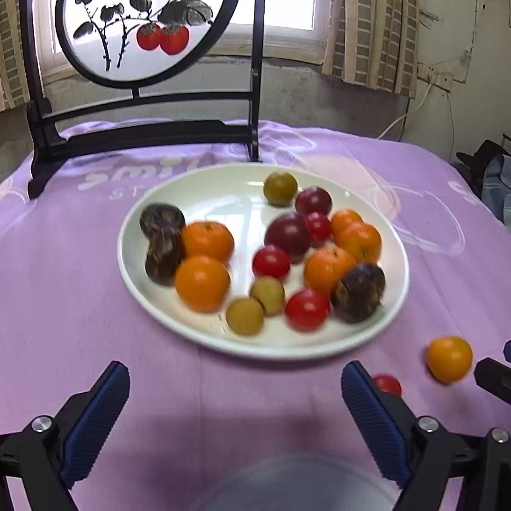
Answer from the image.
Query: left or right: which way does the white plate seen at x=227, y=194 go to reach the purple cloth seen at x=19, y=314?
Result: left
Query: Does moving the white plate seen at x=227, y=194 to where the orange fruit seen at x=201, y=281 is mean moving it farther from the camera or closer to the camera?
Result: closer
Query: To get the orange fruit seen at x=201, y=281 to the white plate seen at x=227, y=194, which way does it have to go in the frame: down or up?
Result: up
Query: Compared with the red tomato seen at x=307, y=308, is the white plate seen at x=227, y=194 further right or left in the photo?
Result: left
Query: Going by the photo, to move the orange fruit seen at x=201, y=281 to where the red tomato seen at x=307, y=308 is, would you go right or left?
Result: right
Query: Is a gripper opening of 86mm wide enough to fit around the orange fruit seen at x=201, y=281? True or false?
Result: True.
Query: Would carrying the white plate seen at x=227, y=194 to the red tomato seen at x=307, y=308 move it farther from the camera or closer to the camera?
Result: closer
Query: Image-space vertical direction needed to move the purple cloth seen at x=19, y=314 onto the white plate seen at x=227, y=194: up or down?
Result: up
